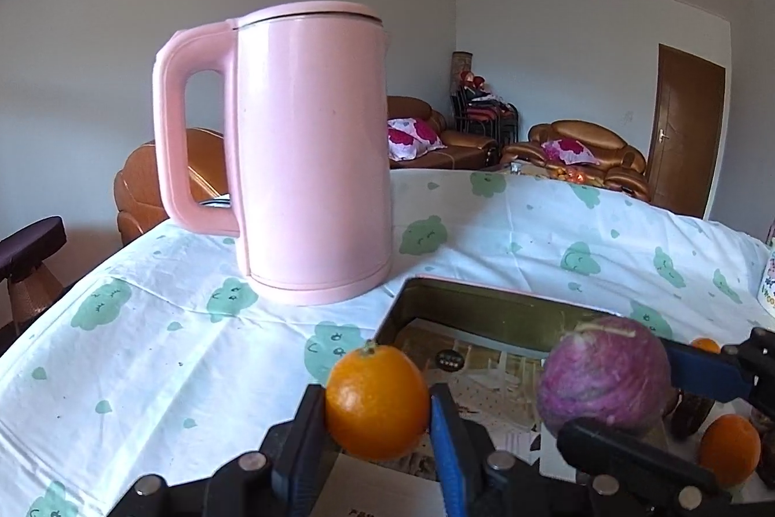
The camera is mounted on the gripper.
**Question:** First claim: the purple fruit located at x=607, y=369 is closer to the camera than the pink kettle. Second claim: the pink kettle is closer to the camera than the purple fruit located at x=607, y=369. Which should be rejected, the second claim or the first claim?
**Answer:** the second claim

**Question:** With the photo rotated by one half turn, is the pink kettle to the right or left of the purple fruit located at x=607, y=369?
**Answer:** right

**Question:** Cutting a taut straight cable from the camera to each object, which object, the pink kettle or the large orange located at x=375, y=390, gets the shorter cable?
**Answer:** the large orange

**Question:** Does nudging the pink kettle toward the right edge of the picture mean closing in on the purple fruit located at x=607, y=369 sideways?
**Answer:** yes

